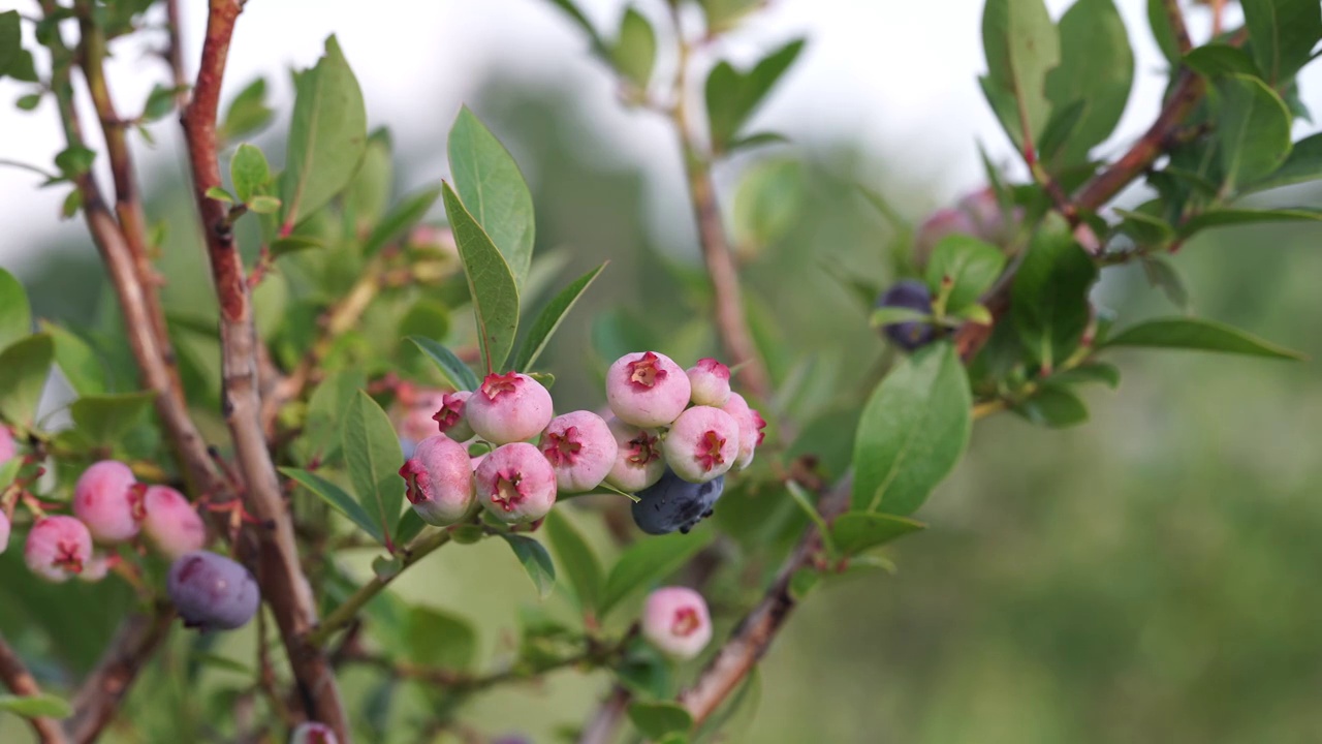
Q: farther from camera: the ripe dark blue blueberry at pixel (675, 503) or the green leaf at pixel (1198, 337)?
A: The green leaf
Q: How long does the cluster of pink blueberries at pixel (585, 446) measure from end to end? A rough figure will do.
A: About 46 millimetres
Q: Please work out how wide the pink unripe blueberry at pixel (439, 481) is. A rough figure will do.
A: About 11 millimetres
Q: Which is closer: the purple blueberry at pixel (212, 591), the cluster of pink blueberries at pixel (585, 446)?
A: The cluster of pink blueberries
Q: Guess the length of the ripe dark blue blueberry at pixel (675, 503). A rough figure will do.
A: About 13 millimetres
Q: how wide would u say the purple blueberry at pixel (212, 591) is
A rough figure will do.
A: About 15 millimetres
